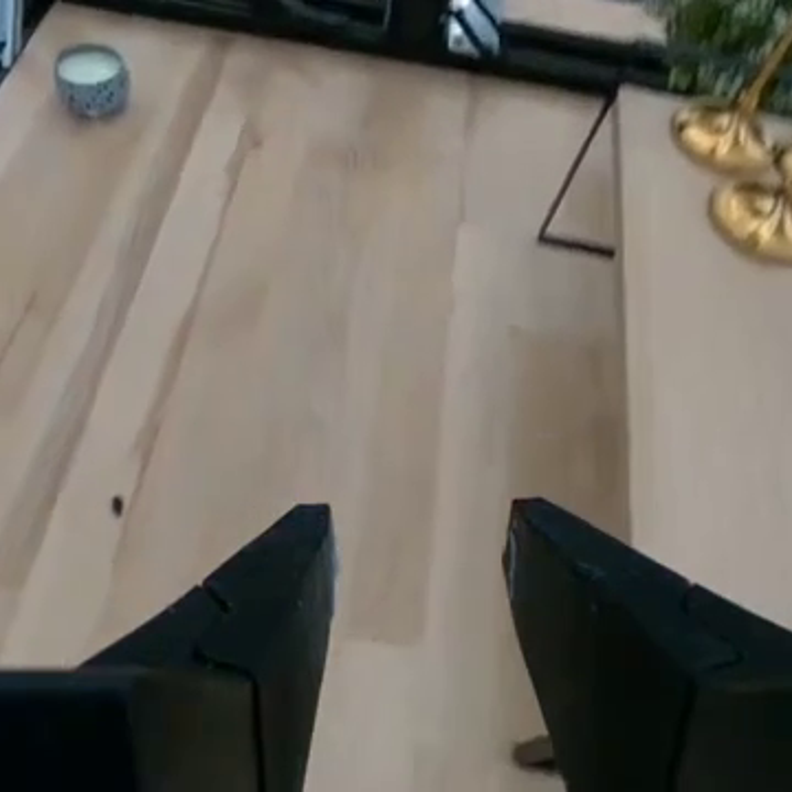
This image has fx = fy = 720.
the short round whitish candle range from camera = 60.6 cm.
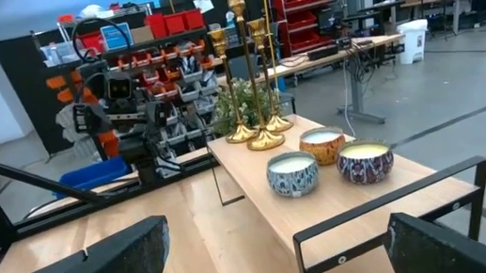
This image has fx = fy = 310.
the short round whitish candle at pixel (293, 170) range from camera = 34.2 cm.
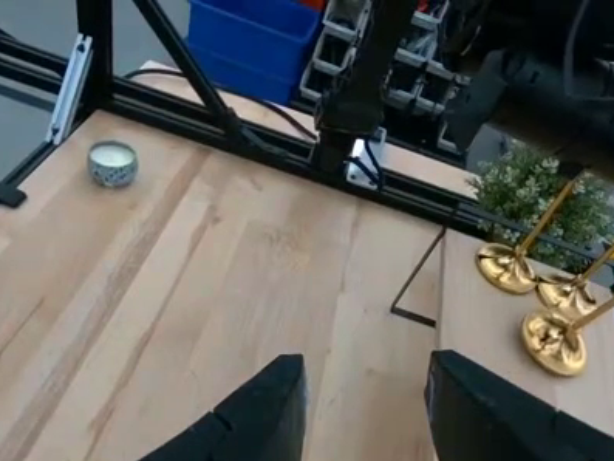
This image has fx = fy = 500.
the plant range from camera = 61.8 cm.
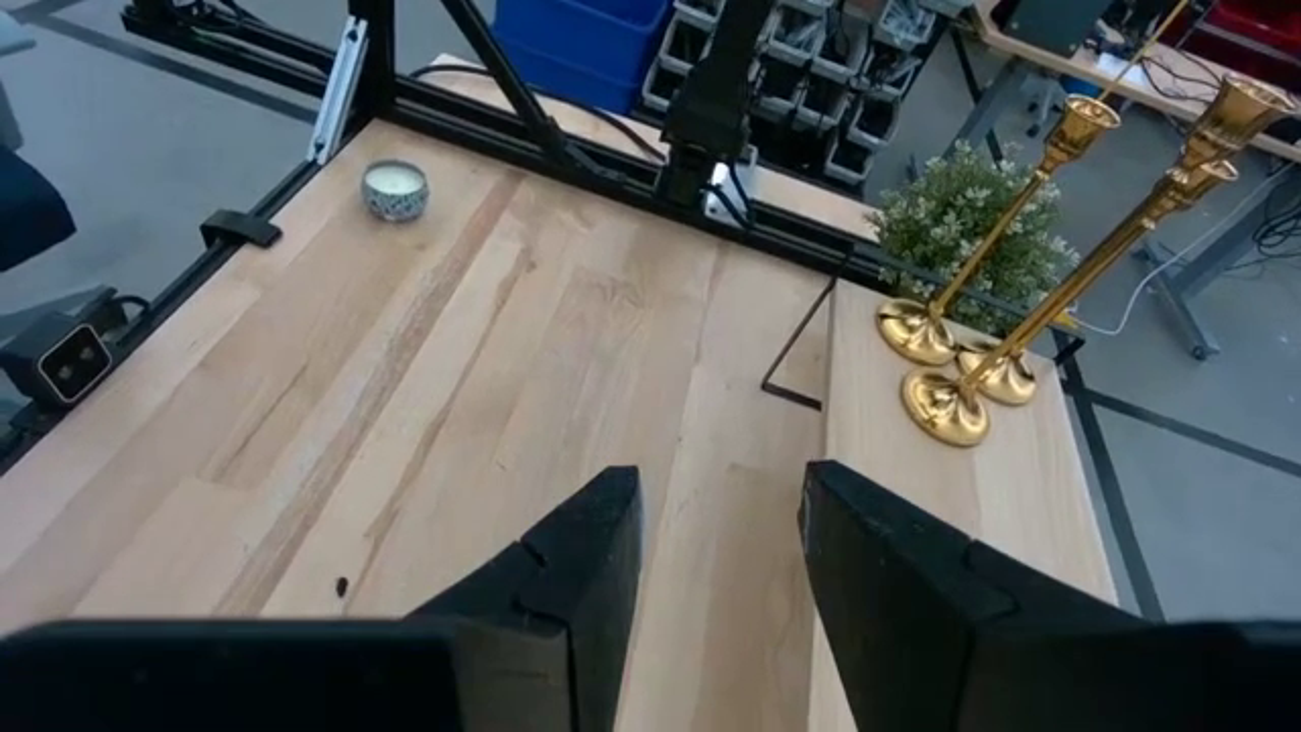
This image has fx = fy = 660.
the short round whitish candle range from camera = 63.4 cm.
